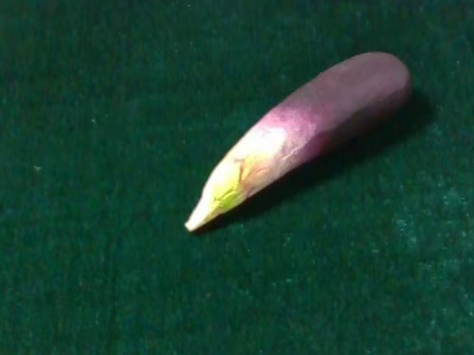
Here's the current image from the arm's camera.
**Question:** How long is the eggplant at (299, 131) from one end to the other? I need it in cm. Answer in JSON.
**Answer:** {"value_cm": 15.0}

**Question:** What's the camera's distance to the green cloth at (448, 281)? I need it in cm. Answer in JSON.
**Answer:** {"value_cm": 43.6}

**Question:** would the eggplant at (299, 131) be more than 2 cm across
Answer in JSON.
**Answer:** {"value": true}

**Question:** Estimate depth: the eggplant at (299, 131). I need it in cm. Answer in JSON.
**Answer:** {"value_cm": 46.7}

